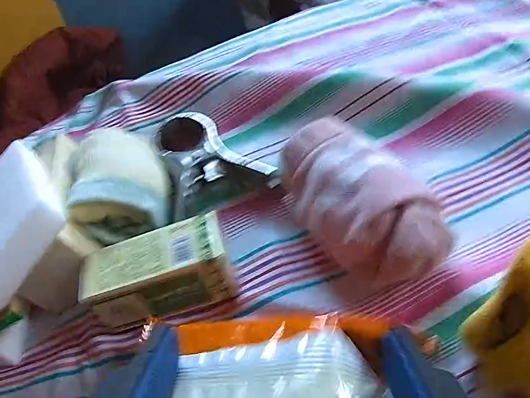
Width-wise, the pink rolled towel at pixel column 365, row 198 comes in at 0.054 meters.
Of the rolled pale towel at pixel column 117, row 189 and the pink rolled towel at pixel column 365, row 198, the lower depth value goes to the pink rolled towel.
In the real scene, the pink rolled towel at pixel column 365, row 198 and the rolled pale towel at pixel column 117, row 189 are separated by 0.122 meters, point to point.
